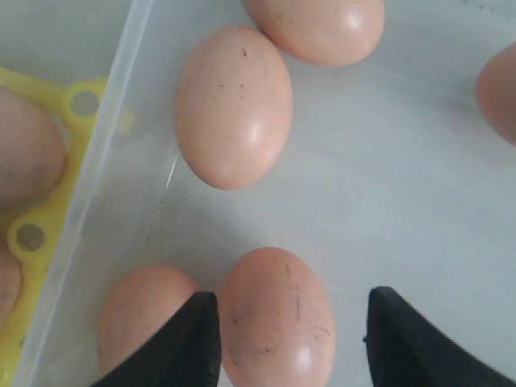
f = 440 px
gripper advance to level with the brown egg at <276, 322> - 2.3 centimeters
